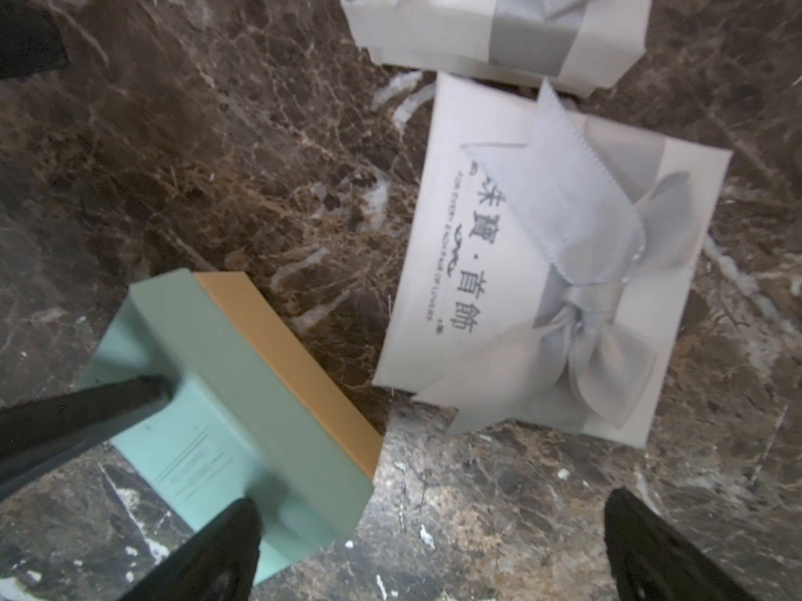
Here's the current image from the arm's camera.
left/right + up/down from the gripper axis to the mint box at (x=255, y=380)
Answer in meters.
Shift 0.049 m left and 0.028 m up.

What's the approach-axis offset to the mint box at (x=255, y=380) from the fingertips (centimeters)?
That'd be 1.6 cm.

